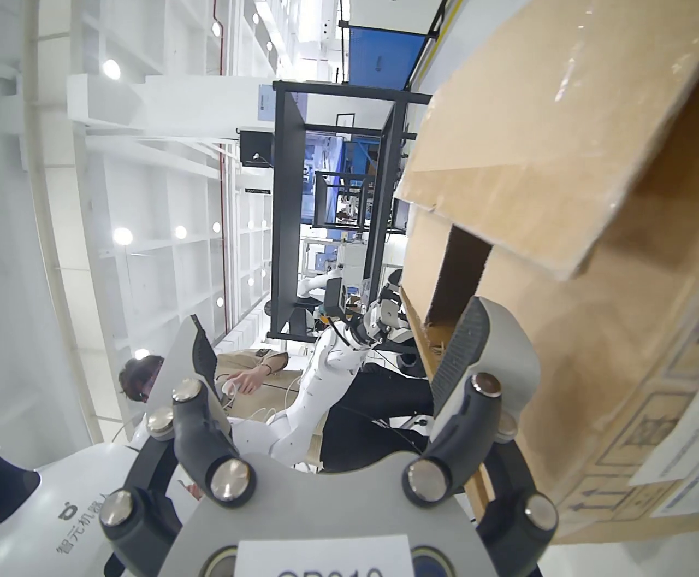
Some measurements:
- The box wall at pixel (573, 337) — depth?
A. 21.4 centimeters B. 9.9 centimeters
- B
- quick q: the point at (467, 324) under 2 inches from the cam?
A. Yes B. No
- B
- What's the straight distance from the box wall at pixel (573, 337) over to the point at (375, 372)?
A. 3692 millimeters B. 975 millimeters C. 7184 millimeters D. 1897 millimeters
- B
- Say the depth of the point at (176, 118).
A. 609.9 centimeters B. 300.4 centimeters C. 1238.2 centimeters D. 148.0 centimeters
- B
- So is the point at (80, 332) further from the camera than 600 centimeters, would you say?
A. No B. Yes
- A
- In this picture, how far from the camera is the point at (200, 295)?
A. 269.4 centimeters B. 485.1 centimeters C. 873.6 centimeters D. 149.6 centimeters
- B
